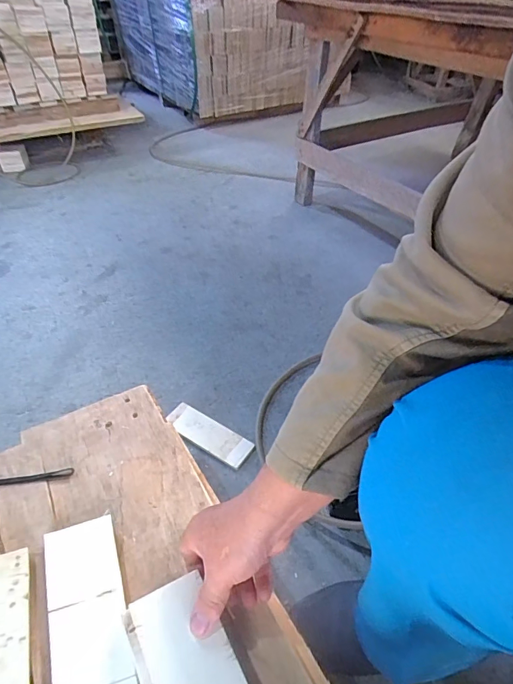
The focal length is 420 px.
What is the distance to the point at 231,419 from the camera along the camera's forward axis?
839mm

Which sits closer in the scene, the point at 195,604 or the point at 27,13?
the point at 195,604

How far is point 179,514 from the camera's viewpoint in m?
0.508

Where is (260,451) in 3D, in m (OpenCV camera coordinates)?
(0.008, 0.204, 0.784)

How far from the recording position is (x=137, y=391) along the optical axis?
0.647 metres

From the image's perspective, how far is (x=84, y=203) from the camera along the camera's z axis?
59.36 inches

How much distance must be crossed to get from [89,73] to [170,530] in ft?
5.764

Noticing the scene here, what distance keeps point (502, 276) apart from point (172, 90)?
2285 mm

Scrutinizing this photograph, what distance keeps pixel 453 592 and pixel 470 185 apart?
0.238 m

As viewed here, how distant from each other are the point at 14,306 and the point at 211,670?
0.997 m

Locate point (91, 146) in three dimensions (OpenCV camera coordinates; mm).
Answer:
(-717, -850, 1819)

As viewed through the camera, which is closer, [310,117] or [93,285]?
[93,285]

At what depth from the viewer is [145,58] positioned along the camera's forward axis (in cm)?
218.4

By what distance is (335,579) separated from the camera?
62.3cm

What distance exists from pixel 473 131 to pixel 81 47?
159.6 cm

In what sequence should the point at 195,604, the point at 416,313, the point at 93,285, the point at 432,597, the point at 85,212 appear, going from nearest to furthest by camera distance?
the point at 432,597, the point at 416,313, the point at 195,604, the point at 93,285, the point at 85,212

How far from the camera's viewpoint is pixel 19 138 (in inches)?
64.04

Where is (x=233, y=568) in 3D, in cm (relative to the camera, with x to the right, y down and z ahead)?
(-2.0, 20.1, 37.1)

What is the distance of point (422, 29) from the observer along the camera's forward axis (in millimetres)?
854

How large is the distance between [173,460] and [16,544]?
196 mm

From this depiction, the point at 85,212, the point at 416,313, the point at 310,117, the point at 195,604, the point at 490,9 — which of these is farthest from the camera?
the point at 85,212

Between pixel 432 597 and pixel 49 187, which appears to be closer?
pixel 432 597

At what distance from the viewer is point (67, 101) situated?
1.639 metres
